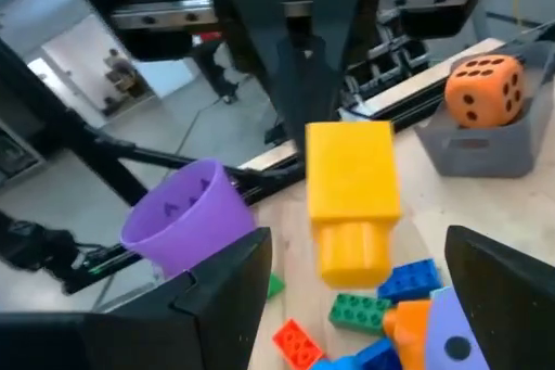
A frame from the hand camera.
1. If a scanner read this picture from top to bottom, which of the green brick near (357, 313) or the orange dotted die near (485, 89) would get scanned first? Answer in JSON.
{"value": "the orange dotted die"}
2. If the green brick near (357, 313) were pulled directly toward the orange dotted die near (485, 89), would it move to the right or left in the image? Answer in JSON.
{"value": "right"}
3. Would the claim 'the green brick near (357, 313) sits to the left of the orange dotted die near (485, 89) from the camera's view' be accurate? Answer in JSON.
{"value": "yes"}
